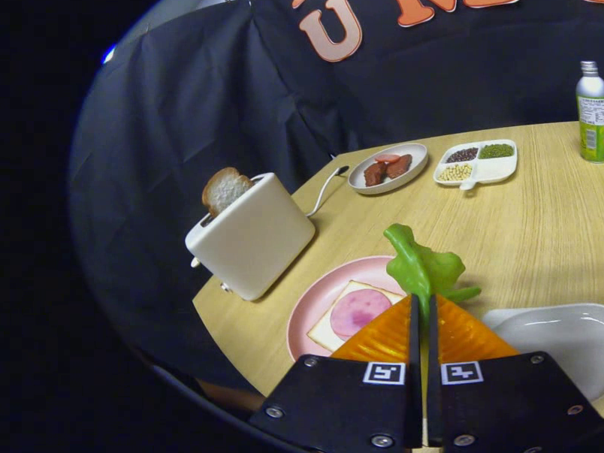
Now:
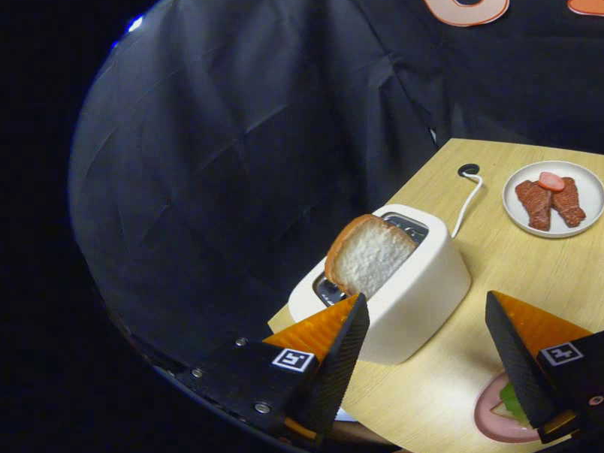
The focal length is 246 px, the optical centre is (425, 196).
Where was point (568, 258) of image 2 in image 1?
[390, 204]
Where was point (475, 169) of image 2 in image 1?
[346, 169]
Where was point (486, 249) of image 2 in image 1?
[334, 213]
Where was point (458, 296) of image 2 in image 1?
[301, 241]
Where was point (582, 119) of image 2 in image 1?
[435, 114]
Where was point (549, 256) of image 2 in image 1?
[376, 206]
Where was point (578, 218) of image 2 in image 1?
[401, 174]
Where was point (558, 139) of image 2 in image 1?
[423, 137]
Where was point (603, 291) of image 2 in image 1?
[417, 220]
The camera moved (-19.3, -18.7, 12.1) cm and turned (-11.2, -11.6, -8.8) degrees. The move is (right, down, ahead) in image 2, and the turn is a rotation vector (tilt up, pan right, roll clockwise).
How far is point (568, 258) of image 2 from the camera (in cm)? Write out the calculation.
Match in image 1: (390, 204)
Lens distortion: too large to triangulate
Estimated depth ≈ 32.9 cm
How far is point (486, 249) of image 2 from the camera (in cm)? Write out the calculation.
Match in image 1: (334, 213)
Lens distortion: too large to triangulate
Estimated depth ≈ 40.8 cm
